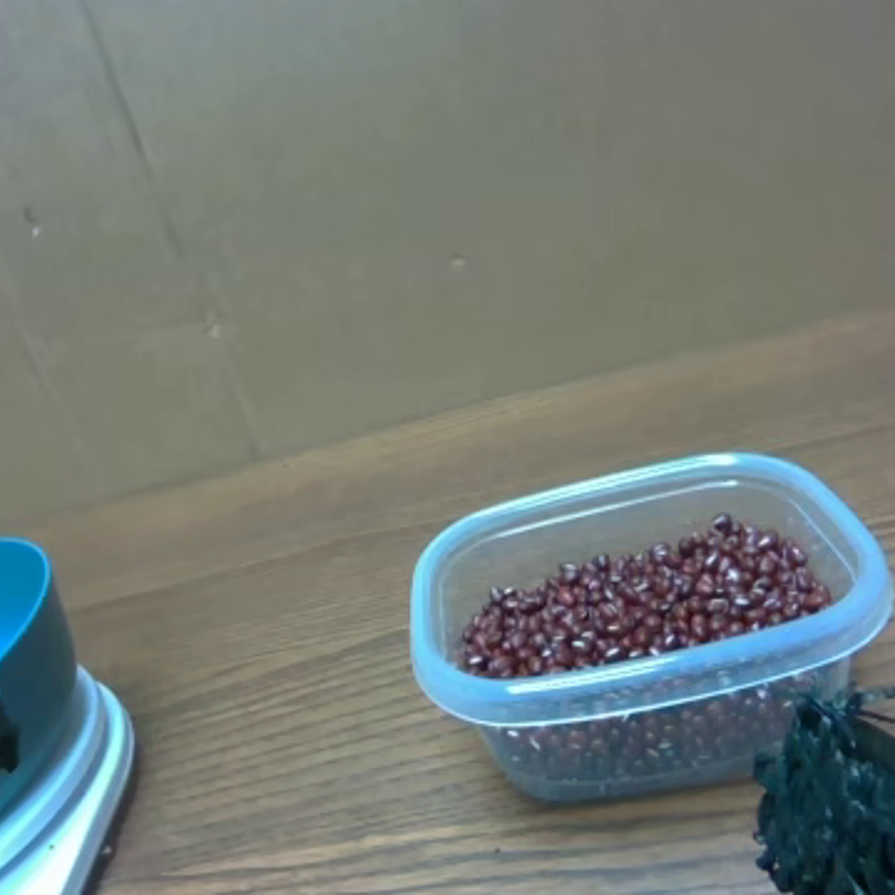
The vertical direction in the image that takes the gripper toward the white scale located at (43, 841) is down.
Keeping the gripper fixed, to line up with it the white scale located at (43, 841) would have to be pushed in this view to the right.
